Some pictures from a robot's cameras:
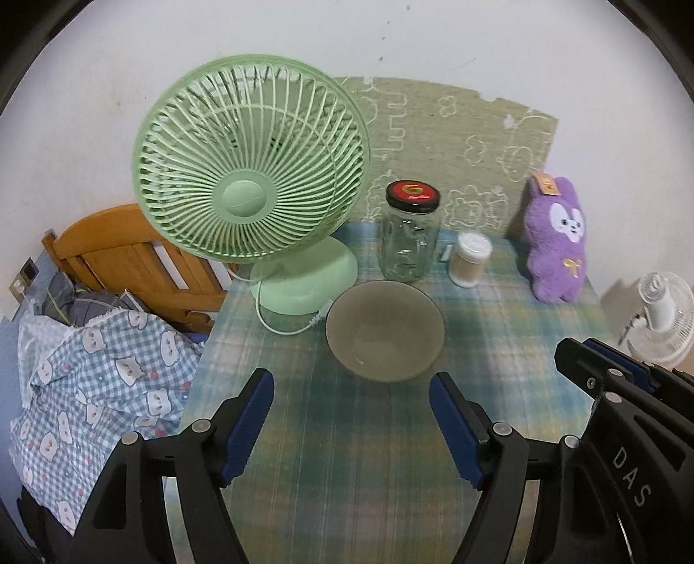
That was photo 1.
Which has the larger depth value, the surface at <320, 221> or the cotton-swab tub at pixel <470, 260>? the cotton-swab tub at pixel <470, 260>
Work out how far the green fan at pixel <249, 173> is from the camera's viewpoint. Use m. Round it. 0.17 meters
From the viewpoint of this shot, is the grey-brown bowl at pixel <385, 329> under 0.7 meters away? yep
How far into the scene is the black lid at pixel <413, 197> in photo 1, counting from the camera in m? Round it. 0.30 meters
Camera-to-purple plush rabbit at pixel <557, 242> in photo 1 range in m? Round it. 0.32 meters
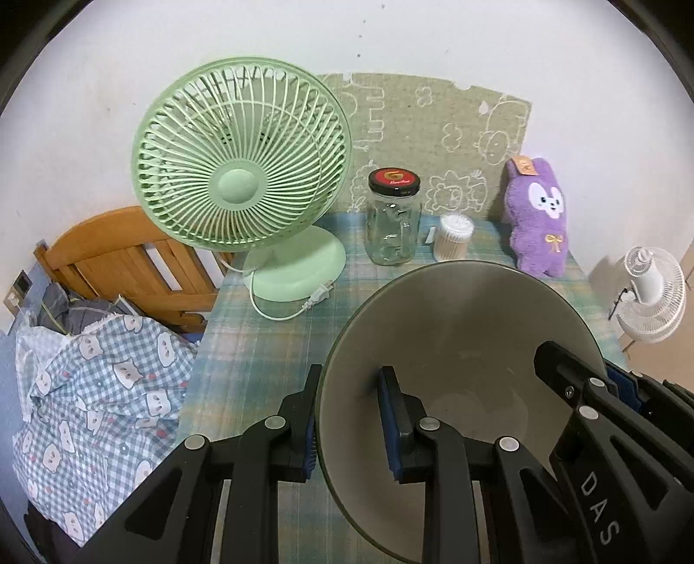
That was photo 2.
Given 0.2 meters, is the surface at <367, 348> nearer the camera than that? yep
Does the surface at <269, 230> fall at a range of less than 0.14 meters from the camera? nope
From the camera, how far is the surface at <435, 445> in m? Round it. 0.06 meters
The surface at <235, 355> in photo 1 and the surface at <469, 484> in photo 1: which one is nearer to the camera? the surface at <469, 484> in photo 1
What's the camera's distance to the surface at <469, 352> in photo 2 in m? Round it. 0.13 meters
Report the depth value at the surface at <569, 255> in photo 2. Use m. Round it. 0.43 meters
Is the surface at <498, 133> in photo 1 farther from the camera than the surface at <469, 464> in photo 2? yep
